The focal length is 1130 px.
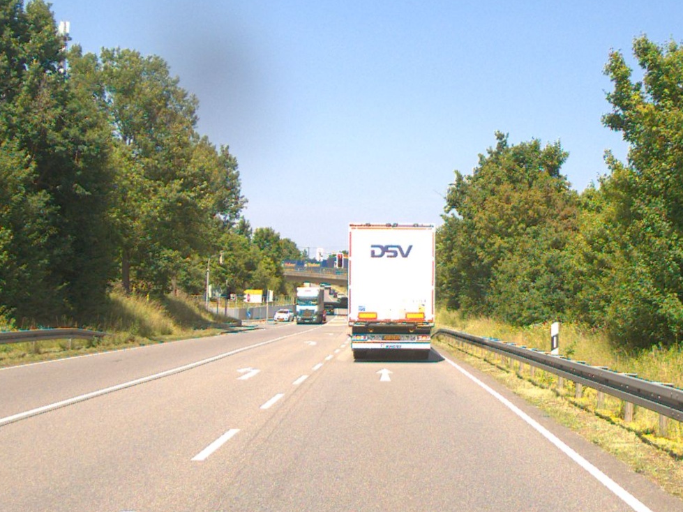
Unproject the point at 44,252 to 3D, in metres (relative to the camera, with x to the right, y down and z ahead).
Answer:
(-11.86, -0.11, 46.17)

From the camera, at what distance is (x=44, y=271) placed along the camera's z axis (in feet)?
144

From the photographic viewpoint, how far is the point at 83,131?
152 ft

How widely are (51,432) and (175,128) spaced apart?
189ft

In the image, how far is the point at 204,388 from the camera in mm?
21597

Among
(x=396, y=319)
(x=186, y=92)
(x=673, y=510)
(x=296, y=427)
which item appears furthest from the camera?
(x=186, y=92)

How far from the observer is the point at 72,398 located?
61.4ft

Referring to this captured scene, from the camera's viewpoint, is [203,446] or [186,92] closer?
[203,446]

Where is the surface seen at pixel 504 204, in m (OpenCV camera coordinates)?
(10.00, -3.06, 68.71)

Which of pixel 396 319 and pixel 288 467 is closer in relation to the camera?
pixel 288 467

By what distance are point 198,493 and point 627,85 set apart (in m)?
20.6

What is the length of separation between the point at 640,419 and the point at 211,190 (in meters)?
61.7

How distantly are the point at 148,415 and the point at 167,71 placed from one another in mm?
58292

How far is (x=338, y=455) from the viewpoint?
39.1 feet

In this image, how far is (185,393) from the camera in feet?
66.5

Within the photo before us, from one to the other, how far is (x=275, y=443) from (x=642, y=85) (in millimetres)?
17959

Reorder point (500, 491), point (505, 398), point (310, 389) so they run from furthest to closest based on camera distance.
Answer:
point (310, 389) > point (505, 398) > point (500, 491)

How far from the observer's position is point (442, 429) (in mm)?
14318

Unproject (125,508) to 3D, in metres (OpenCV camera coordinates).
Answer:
(-1.65, 1.84, 8.65)

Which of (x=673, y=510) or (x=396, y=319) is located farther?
(x=396, y=319)

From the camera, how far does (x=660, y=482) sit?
10005 millimetres

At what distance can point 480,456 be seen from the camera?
38.7ft

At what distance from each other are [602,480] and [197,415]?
7.55 metres
